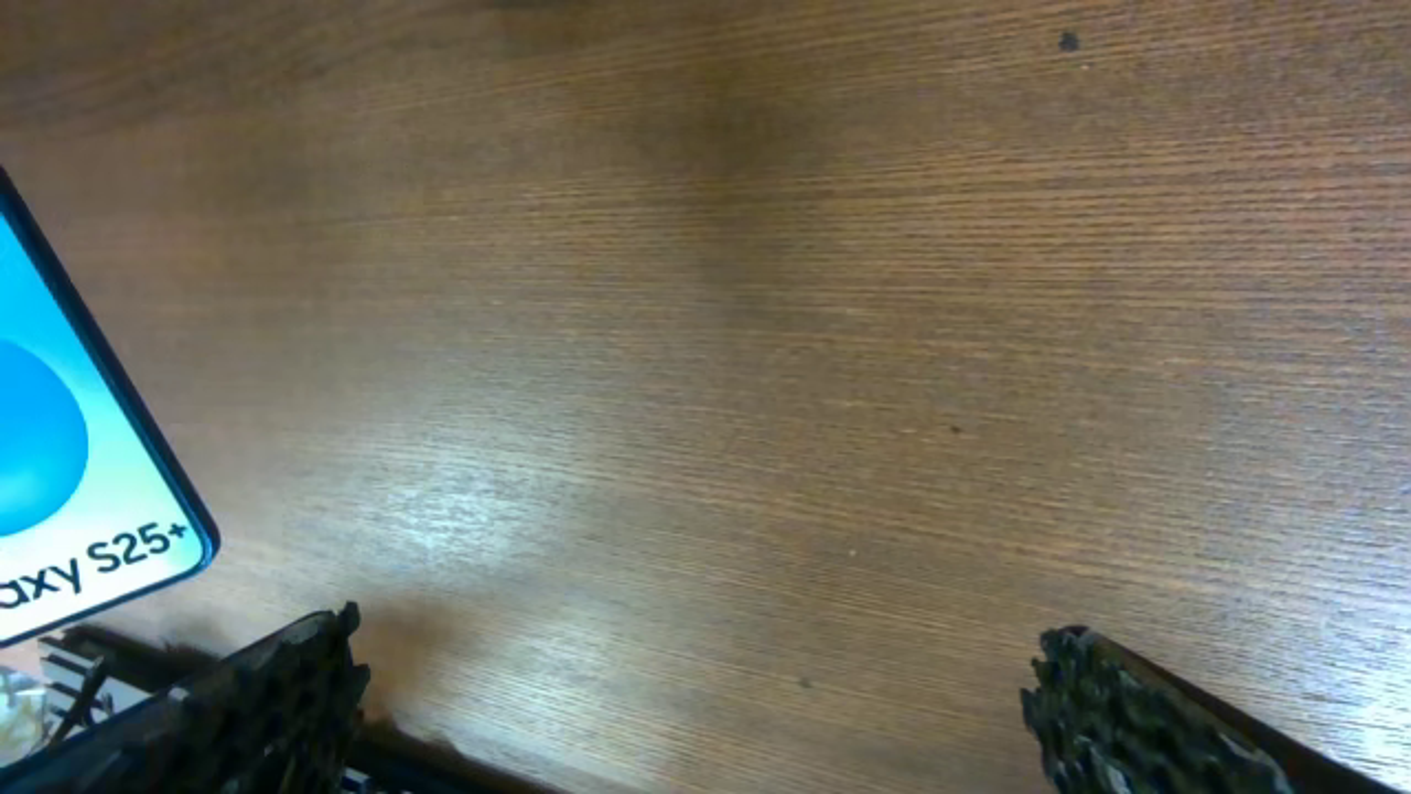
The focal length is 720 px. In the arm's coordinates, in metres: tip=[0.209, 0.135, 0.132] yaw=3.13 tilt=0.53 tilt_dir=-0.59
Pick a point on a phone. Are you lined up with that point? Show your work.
Phone: at (111, 537)
Spot straight below the gripper: (902, 448)
Error right in the image: about -0.177 m
Error up in the image: about -0.015 m
Image right, in the arm's axes = (cos(yaw), sin(yaw)) = (cos(3.13), sin(3.13)) = (-1.000, 0.012)
Image up, in the arm's axes = (-sin(yaw), cos(yaw)) = (-0.012, -1.000)
Move = error right * image right + error up * image up = -0.177 * (-1.000, 0.012) + (-0.015) * (-0.012, -1.000) = (0.177, 0.013) m
Goal = tip + move = (0.209, 0.135) + (0.177, 0.013) = (0.386, 0.148) m
Length of the move = sqrt(0.177^2 + 0.013^2) = 0.177 m
Lined up (within 0.02 m)? 0.177 >= 0.02, so no
